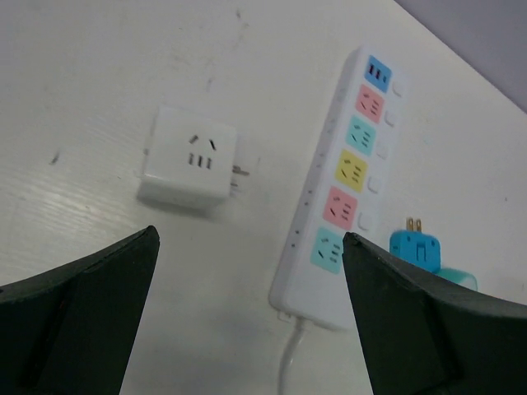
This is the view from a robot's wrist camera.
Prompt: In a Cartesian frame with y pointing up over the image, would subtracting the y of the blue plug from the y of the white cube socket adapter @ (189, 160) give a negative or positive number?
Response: positive

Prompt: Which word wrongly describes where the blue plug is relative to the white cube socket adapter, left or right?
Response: left

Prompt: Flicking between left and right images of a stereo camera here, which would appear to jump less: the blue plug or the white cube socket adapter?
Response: the blue plug

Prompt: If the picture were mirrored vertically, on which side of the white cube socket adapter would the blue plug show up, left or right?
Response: right

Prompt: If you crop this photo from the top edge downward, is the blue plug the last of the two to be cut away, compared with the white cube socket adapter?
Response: yes

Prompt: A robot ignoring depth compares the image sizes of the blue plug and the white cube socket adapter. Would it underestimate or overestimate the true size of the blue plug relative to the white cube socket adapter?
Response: underestimate

